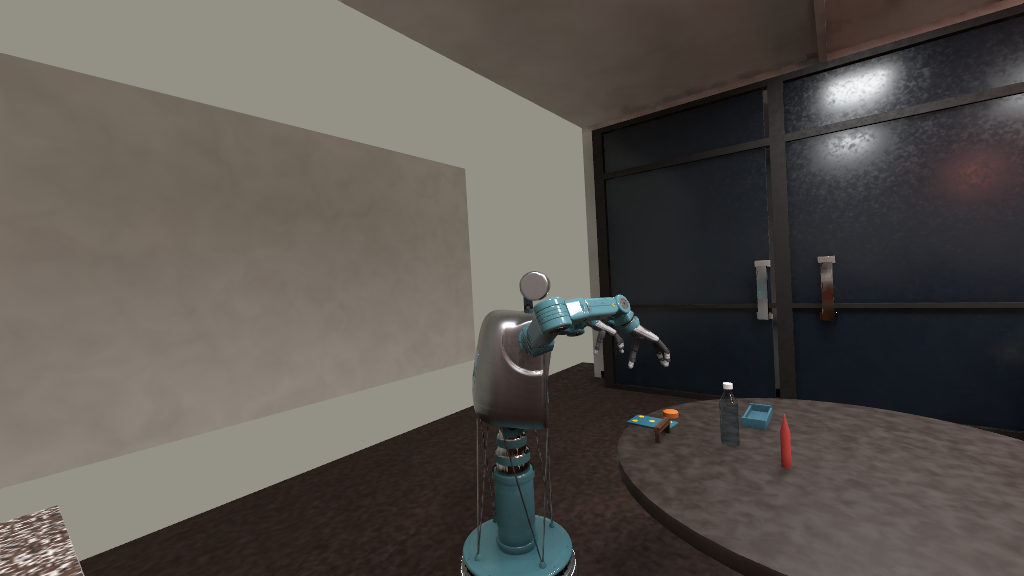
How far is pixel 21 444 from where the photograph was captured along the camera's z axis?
125.33 inches

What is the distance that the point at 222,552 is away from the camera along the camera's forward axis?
2.18m

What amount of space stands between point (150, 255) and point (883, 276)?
251.75 inches

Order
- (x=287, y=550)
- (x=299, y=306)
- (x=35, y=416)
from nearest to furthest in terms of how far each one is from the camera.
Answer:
(x=287, y=550), (x=35, y=416), (x=299, y=306)

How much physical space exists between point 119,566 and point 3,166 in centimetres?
318.3

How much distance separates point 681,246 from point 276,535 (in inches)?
162.64

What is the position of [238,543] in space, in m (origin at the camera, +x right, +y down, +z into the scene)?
(-1.487, 1.390, 2.250)

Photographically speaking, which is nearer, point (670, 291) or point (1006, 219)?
point (1006, 219)

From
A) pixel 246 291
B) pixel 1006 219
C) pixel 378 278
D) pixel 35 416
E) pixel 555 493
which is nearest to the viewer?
pixel 555 493

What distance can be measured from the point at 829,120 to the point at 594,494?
364.0cm

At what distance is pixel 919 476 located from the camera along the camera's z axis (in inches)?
42.72

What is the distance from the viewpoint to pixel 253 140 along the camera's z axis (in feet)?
14.85

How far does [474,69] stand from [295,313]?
3.33 metres

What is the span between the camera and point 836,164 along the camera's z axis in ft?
11.60

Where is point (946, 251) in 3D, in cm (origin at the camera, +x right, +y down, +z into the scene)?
(331.7, -27.9, 315.8)

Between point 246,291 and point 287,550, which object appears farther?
point 246,291

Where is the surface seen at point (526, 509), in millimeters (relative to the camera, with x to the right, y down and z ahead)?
(54, 827, 1544)

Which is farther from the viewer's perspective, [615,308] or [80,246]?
[80,246]

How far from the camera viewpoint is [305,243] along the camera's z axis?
4936mm

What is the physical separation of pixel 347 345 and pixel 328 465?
2.33 m

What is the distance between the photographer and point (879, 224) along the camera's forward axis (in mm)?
3385

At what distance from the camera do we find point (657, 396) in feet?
14.68

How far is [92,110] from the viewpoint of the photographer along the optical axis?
3.55m
